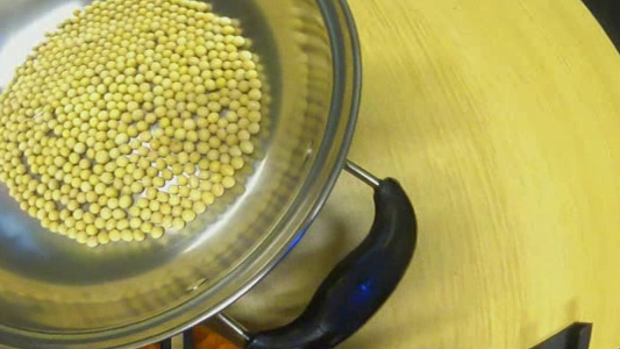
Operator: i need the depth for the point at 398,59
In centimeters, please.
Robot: 23.8
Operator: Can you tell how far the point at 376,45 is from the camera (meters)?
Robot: 0.240
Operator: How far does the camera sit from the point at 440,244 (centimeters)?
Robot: 20.0
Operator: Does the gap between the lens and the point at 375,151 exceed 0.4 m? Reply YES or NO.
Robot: NO
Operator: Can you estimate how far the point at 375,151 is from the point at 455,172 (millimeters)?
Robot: 53
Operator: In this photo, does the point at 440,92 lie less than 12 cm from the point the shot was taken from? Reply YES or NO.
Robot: NO
